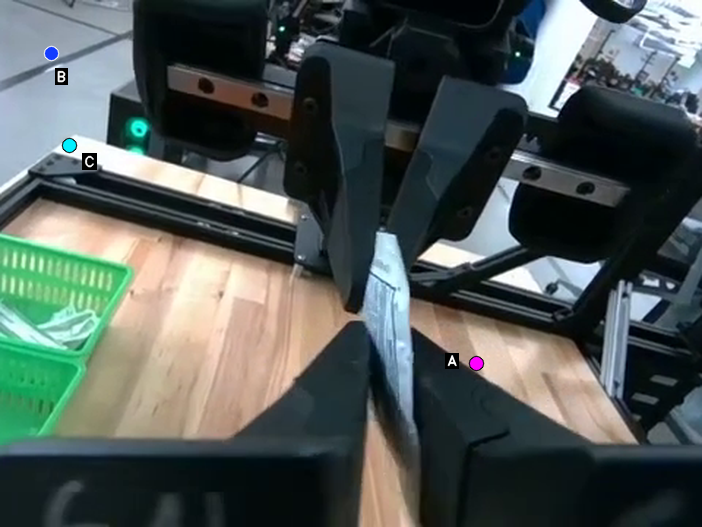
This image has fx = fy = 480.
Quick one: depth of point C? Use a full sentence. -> Measured from the camera, point C is 693 millimetres away.
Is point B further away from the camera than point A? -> yes
